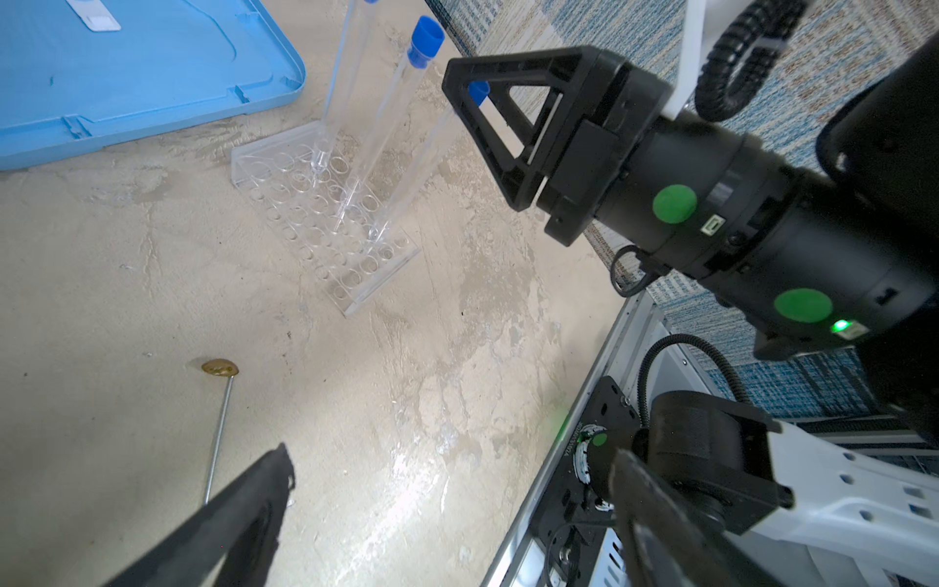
If the arm slides the tube at (428, 33) to the right in the image, does that move it away from or toward the thin metal rod at (233, 375)?
away from

Would a block dropped immediately to the image-left of the tube at (428, 33) crowd the space between the tube at (428, 33) and the thin metal rod at (233, 375)?
yes

